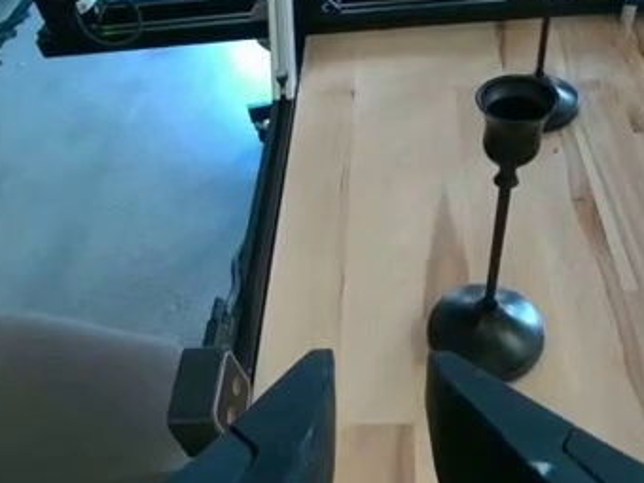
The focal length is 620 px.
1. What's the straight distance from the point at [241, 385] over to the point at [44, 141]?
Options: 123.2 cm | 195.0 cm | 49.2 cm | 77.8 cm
195.0 cm
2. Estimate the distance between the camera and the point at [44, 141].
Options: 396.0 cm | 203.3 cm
203.3 cm
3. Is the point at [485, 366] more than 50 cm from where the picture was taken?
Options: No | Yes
No
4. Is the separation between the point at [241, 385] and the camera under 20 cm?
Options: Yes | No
No
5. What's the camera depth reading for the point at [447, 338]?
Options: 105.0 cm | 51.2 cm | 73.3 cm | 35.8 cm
35.8 cm
